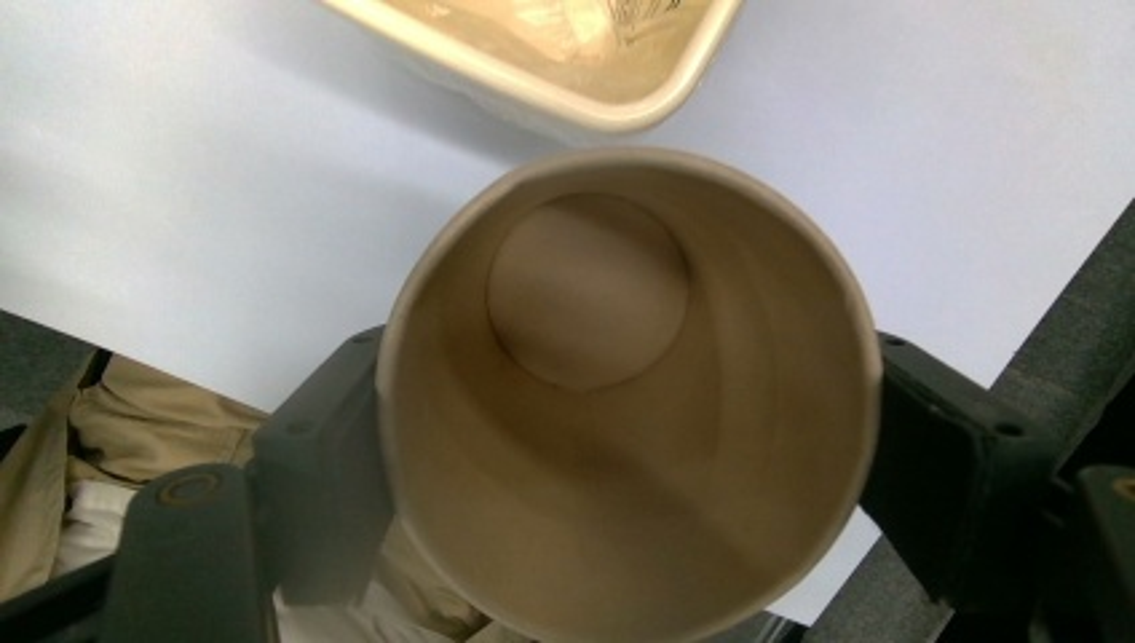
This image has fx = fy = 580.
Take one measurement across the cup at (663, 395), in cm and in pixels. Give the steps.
Physical size ≈ 6.2 cm
Endpoints: (381, 395), (879, 395)
Apparent size = 879 − 381 = 498 px
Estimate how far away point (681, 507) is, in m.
0.094
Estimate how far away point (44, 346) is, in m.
1.048
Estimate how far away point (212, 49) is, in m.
0.304
